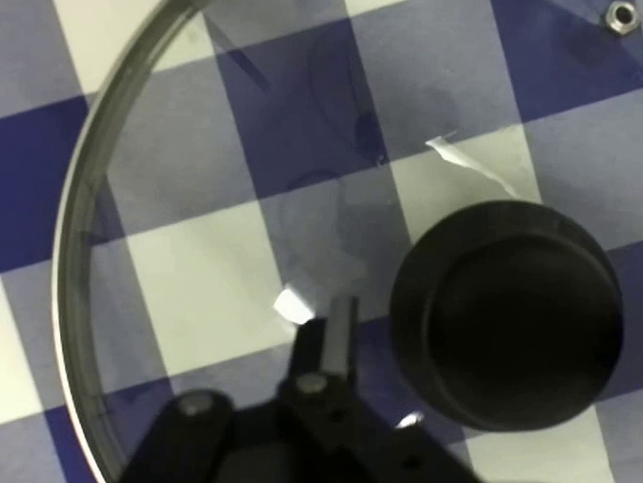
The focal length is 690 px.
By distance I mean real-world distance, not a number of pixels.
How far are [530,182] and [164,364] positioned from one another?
0.412 ft

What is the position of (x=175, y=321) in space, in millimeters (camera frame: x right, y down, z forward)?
(-45, 25, 217)

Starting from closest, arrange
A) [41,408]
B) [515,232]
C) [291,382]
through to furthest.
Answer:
1. [291,382]
2. [515,232]
3. [41,408]

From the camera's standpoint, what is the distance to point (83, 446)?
210 millimetres

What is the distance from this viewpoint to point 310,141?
0.208 metres

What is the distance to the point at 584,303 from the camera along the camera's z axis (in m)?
0.153

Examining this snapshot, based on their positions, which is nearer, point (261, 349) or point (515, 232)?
point (515, 232)

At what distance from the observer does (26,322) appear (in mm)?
221

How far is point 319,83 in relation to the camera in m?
0.207

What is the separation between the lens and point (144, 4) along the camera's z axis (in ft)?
0.686

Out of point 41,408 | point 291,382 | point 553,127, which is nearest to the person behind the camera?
point 291,382

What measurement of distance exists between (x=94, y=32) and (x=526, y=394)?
0.160 metres

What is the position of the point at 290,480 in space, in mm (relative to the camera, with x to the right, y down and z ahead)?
(-5, 40, 115)

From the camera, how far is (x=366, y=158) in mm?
207

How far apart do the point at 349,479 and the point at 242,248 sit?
122 millimetres

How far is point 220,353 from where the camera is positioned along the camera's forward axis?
217mm

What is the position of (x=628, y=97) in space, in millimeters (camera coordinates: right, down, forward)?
(91, -43, 199)

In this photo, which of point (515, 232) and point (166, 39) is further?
point (166, 39)

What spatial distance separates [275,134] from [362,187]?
3.0cm

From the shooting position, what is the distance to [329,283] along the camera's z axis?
0.212 metres

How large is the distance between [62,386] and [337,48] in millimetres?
128

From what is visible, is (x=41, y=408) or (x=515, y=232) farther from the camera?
(x=41, y=408)

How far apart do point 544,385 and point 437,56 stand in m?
0.102
